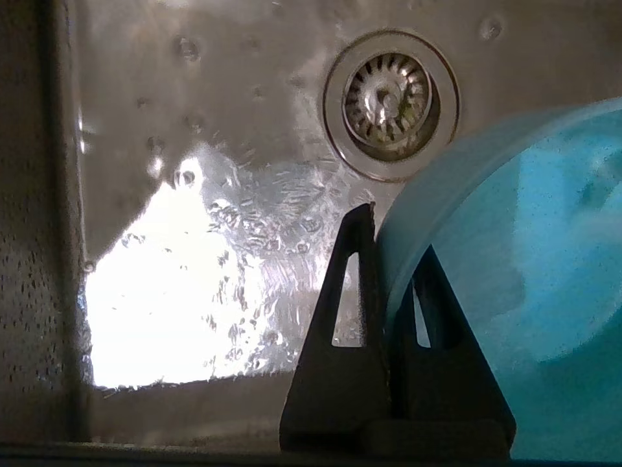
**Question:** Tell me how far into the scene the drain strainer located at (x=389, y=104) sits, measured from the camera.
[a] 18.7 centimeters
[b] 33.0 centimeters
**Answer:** b

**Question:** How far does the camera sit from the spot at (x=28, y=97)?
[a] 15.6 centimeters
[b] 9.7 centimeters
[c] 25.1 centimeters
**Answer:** c

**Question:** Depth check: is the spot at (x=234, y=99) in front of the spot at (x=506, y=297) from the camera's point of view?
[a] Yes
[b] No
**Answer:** b

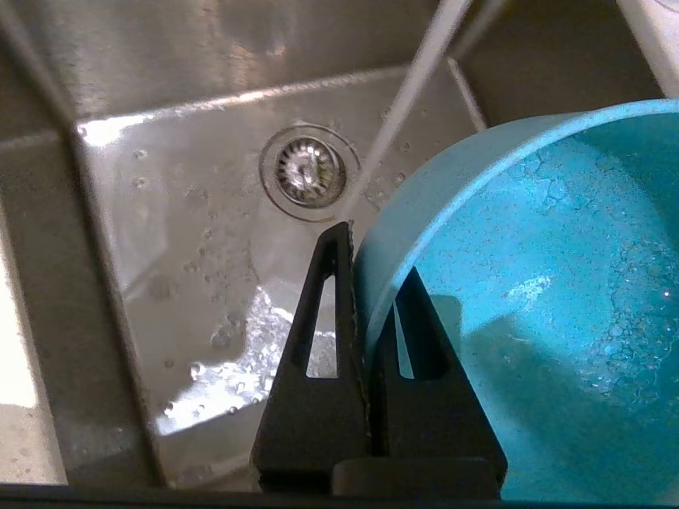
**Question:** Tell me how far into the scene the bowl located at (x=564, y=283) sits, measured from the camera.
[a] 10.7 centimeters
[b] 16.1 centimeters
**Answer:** b

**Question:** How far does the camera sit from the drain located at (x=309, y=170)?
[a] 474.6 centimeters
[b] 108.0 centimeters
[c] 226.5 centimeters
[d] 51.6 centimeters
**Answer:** d

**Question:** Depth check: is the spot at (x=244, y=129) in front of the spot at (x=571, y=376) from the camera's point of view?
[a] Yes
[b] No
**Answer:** b

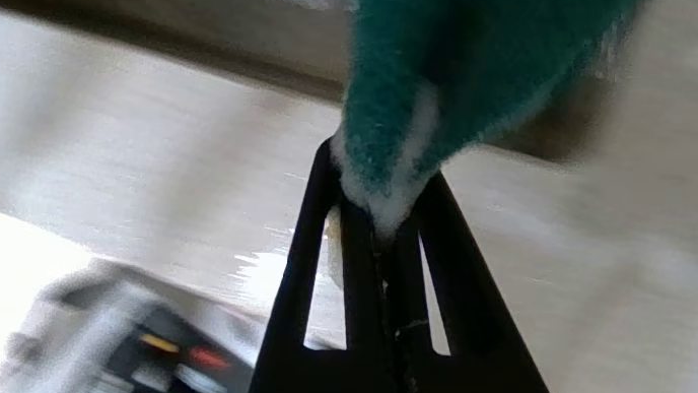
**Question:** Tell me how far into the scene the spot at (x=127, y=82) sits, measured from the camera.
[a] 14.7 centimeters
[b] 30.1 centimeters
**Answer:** b

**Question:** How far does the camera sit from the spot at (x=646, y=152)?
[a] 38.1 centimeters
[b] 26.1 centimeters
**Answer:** b

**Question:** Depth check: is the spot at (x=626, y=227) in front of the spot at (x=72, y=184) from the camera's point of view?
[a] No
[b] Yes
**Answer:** b

